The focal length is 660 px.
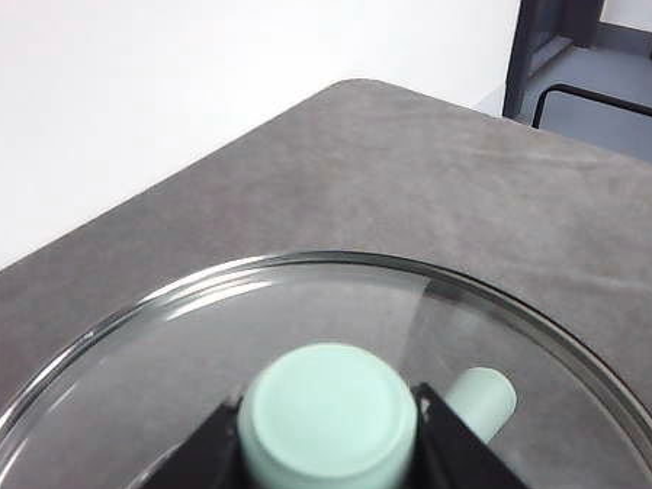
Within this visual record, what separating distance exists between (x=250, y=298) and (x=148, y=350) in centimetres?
3.2

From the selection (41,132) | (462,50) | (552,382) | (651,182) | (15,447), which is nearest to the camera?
(15,447)

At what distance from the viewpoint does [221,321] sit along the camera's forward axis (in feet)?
0.609

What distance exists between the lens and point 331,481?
0.100 m

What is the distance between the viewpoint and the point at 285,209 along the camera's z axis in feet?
2.130

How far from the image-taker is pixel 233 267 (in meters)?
0.191

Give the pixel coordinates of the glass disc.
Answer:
(145,383)

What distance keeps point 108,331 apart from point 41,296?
405 mm

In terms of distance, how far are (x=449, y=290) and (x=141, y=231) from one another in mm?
470

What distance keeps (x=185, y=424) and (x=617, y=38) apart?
342.1 centimetres

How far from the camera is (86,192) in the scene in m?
0.611

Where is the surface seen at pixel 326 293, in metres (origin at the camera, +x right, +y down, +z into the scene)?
(0.000, 0.015, 0.193)

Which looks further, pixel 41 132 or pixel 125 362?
pixel 41 132

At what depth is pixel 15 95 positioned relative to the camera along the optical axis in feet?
1.698

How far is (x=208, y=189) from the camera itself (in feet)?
2.206

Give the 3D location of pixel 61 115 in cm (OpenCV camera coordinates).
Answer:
(-22.2, -10.9, 55.9)

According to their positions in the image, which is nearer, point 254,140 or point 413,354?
point 413,354

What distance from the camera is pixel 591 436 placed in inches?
6.56
